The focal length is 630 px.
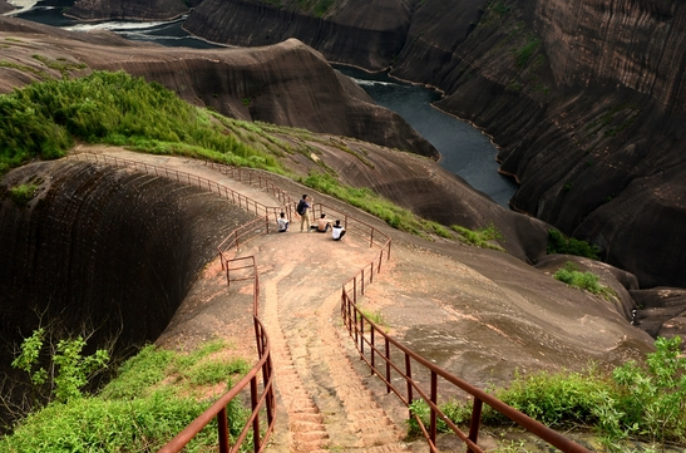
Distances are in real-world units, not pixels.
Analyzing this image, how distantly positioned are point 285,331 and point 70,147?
56.1 feet

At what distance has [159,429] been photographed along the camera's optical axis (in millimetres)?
8274

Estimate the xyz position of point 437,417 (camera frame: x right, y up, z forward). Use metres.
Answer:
(1.25, -2.51, 8.41)

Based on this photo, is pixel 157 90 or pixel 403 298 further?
pixel 157 90

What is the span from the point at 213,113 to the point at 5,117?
13888mm

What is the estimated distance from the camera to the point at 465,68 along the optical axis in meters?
75.0

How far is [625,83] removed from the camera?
54082 millimetres

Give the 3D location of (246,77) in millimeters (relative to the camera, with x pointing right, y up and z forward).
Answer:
(-8057, 12503, 52291)

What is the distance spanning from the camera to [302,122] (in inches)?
2116

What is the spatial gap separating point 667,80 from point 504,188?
16031mm

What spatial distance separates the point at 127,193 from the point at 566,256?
92.2ft

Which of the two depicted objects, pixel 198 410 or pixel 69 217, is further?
pixel 69 217

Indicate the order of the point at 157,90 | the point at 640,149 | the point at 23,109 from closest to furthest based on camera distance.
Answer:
the point at 23,109
the point at 157,90
the point at 640,149

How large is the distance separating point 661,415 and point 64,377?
28.6 ft

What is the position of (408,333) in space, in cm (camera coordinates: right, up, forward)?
(143, -232, 1387)

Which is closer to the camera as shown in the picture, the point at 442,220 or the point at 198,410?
the point at 198,410

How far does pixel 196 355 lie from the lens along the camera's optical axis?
12.6 m

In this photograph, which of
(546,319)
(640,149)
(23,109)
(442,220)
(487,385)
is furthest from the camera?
(640,149)

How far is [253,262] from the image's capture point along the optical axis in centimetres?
1803

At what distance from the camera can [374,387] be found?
36.2 ft

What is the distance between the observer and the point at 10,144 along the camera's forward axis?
25.8m

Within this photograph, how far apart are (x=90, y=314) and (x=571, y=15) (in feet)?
186

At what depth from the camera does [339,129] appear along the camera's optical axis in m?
54.9
